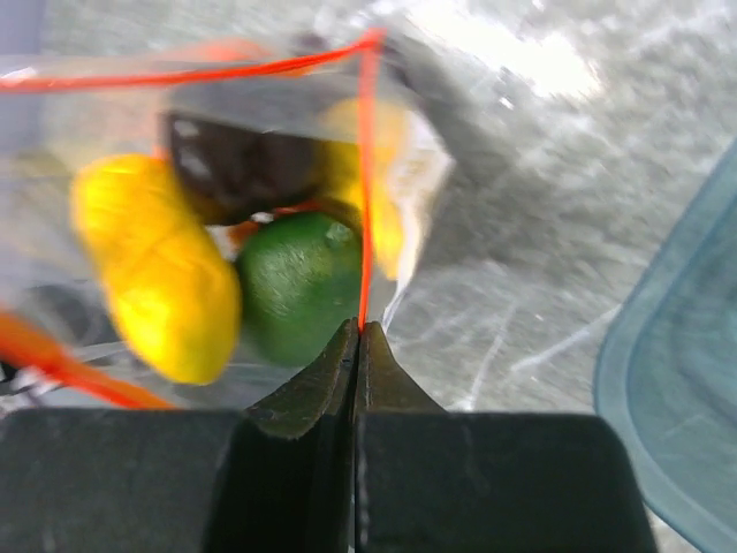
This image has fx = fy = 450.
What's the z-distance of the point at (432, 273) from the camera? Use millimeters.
about 325 millimeters

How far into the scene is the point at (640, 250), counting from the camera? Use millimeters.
about 257 millimeters

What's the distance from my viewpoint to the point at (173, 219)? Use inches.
about 7.6 inches

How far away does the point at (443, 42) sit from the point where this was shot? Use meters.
about 0.286 meters

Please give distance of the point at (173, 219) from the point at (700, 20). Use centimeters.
about 27.0 centimeters

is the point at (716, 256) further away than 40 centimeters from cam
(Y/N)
N

